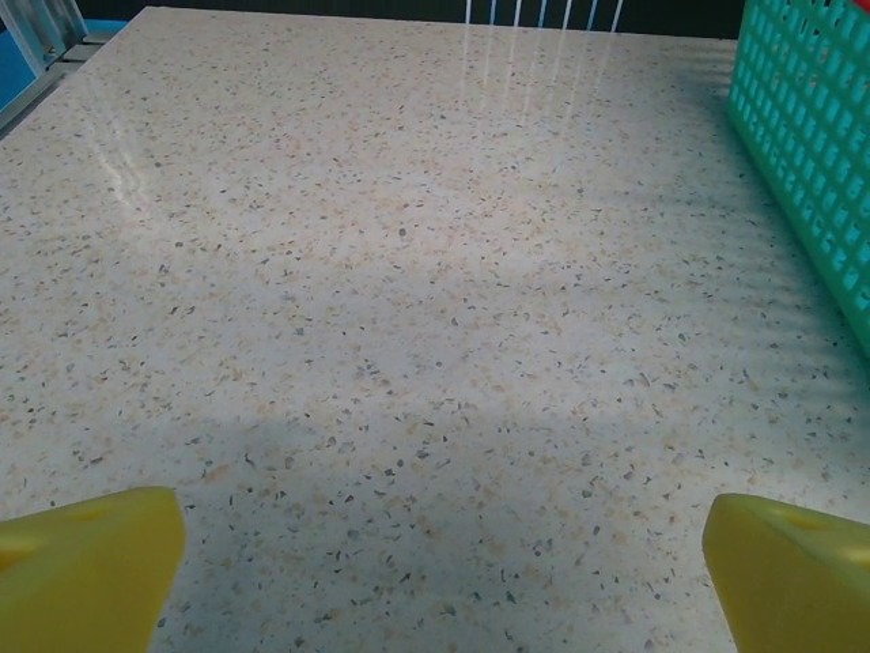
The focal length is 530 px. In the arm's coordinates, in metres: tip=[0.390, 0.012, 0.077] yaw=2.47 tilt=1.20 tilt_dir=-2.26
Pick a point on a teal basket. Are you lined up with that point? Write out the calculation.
Teal basket: at (798, 102)
Where the gripper would land if lowered straight down: (430, 615)
Error right in the image ~ 0.157 m
Error up in the image ~ 0.195 m
Image right, in the arm's axes = (cos(yaw), sin(yaw)) = (cos(2.47), sin(2.47)) = (-0.783, 0.622)
Image up, in the arm's axes = (-sin(yaw), cos(yaw)) = (-0.622, -0.783)
Move = error right * image right + error up * image up = 0.157 * (-0.783, 0.622) + 0.195 * (-0.622, -0.783) = (-0.244, -0.055) m
New position = tip + move = (0.390, 0.012) + (-0.244, -0.055) = (0.146, -0.043) m
Length of the move = sqrt((-0.244)**2 + (-0.055)**2) = 0.250 m
Lined up (within 0.02 m)? 0.250 >= 0.02, so no
